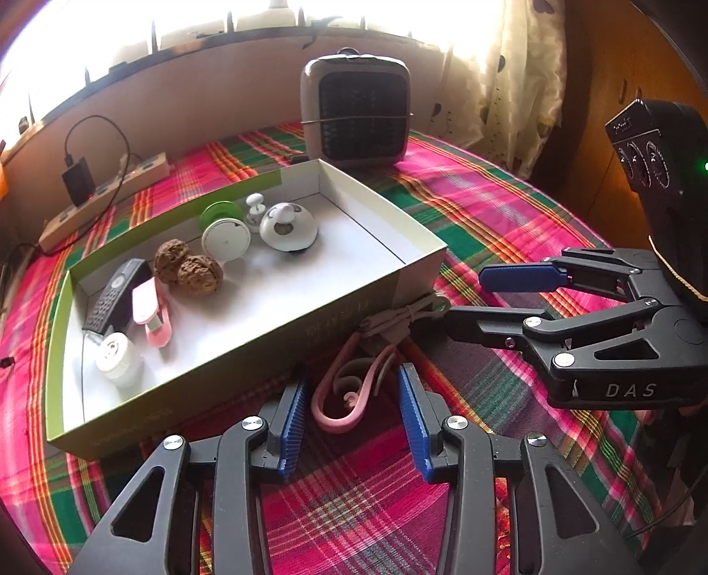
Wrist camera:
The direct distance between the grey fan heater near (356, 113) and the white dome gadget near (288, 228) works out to 15.3 centimeters.
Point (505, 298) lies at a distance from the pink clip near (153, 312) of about 21.4 centimeters.
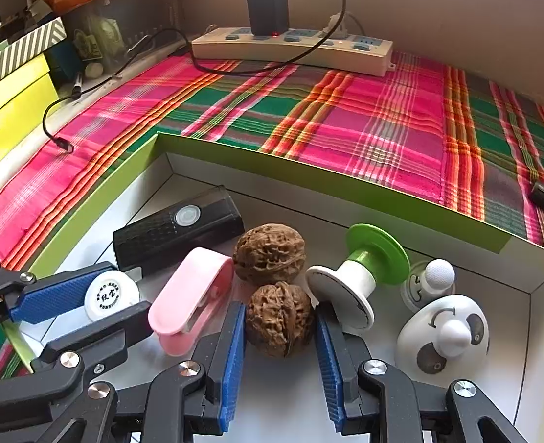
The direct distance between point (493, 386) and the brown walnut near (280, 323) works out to 10.3 centimeters.
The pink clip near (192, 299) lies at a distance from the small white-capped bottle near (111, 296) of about 3.9 centimeters.
